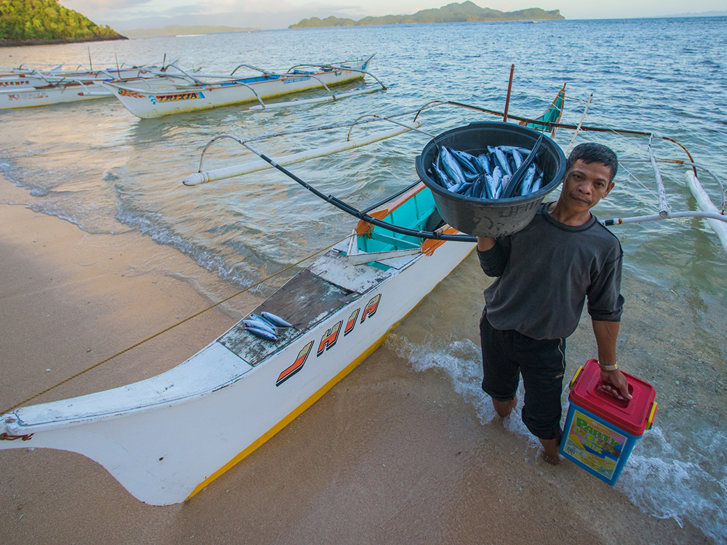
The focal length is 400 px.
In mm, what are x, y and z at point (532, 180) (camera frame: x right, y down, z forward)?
(789, -431, 1825)

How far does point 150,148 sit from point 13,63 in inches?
1414

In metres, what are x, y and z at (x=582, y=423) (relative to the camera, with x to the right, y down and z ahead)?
(1.35, 0.93, 2.41)

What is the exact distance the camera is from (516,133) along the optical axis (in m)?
2.17

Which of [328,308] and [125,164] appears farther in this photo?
[125,164]

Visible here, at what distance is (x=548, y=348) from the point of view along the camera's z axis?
222 cm

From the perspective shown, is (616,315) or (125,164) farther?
(125,164)

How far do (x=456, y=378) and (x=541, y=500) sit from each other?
1.19m

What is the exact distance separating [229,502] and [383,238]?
2.73 metres

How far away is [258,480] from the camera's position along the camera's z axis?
2833mm

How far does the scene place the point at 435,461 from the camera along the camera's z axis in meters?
2.97

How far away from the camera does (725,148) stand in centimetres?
909

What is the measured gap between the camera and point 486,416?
327 centimetres

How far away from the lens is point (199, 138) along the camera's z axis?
12078 millimetres

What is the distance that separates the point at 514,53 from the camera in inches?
1215

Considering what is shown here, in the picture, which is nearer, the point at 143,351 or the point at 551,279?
the point at 551,279

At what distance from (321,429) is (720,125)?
13.5 meters

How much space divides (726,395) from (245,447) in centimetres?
417

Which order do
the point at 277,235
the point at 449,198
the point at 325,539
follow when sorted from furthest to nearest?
the point at 277,235 > the point at 325,539 > the point at 449,198

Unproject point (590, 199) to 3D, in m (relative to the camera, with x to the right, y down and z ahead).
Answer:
(1.07, -0.34, 1.85)

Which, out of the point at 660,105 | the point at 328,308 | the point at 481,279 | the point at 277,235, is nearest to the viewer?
the point at 328,308

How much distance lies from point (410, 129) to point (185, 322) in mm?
3660

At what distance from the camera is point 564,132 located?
10556 millimetres
